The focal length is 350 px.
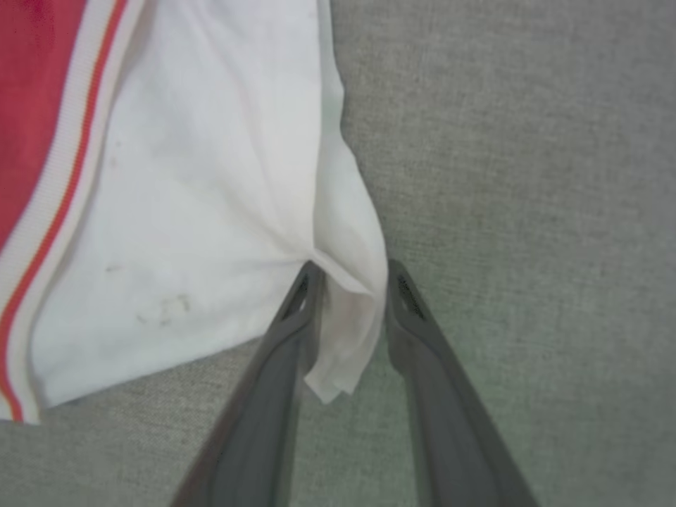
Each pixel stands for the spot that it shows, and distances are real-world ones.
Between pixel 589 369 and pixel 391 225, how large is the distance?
0.263 ft

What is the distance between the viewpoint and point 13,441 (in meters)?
0.117

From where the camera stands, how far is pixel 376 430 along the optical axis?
110 millimetres

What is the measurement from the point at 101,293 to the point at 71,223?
24 mm

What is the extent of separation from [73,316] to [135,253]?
2.9 cm

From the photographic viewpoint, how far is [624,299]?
0.107 meters

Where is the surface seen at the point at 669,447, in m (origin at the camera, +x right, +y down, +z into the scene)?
(0.112, 0.066, 0.107)

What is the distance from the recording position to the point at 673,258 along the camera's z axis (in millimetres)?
107

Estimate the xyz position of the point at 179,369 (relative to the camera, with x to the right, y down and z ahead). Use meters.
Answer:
(-0.051, 0.038, 0.112)

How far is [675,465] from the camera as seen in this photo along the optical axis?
0.352 feet

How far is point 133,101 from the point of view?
10.6 cm

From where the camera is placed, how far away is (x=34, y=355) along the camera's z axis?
11.0cm

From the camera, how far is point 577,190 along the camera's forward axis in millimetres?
108

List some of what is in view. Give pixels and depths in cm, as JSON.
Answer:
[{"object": "white sleeve", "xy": [203, 212], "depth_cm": 10.5}]

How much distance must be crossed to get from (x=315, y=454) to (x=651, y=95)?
6.50 inches
